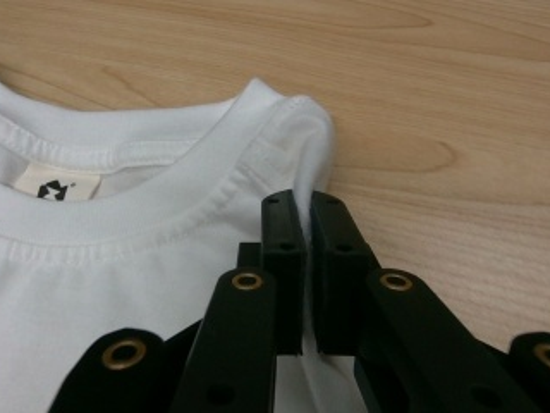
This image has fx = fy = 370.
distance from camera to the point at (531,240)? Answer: Maybe 113 mm.
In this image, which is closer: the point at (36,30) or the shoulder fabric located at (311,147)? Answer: The closer one is the shoulder fabric located at (311,147).
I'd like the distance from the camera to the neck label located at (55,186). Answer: I'd say 110 mm.
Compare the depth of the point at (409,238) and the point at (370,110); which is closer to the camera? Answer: The point at (409,238).
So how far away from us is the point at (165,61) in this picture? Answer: 153 mm.
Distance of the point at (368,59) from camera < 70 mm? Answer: no
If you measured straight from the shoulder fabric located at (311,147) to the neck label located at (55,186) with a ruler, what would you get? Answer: ~77 mm
